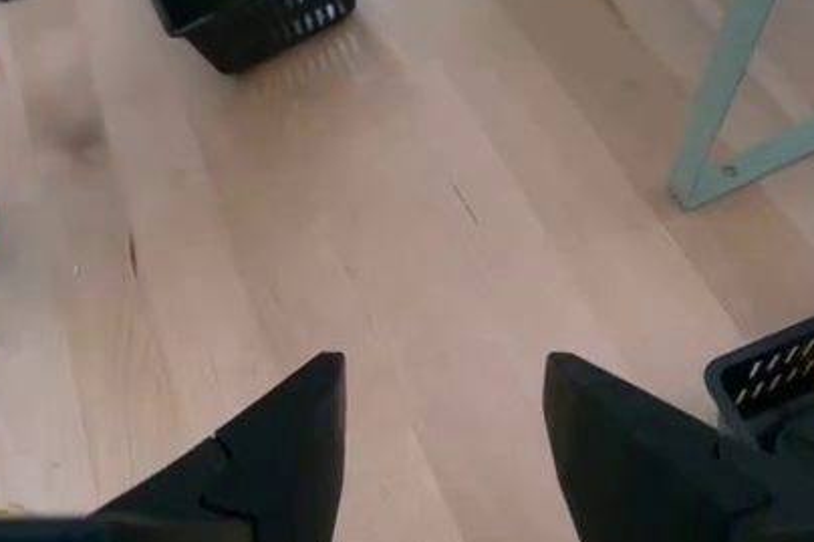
With respect to the gripper, is the black basket near (248, 23) located on the left or on the right?
Left

Tell me how much farther the gripper must advance to line up with the black basket near (248, 23). Roughly is fine.
Approx. 28 cm

